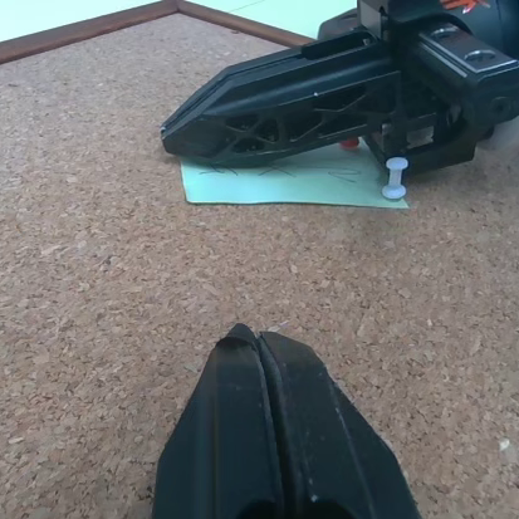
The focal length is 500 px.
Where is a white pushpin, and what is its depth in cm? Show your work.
Pixel: (393, 191)
Edges: (393, 199), (396, 158)
Apparent size = sqrt((396 - 393)^2 + (199 - 158)^2) = 41 px
True size ≈ 1.3 cm
Depth = focal length * true size / apparent size = 500 * 1.3 / 41 = 15.9 cm
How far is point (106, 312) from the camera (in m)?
0.119
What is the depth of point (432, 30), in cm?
14.0
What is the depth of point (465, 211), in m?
0.167
